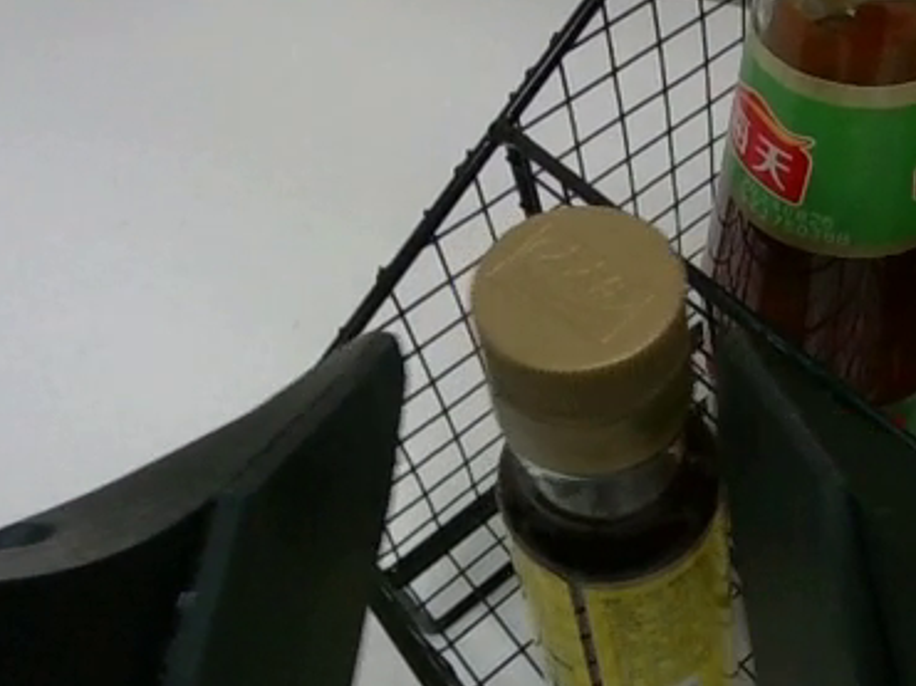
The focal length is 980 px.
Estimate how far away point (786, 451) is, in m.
0.101
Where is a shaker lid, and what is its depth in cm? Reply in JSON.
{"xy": [575, 300], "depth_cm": 12.0}
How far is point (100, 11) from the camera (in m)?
0.564
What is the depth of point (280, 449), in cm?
9.6
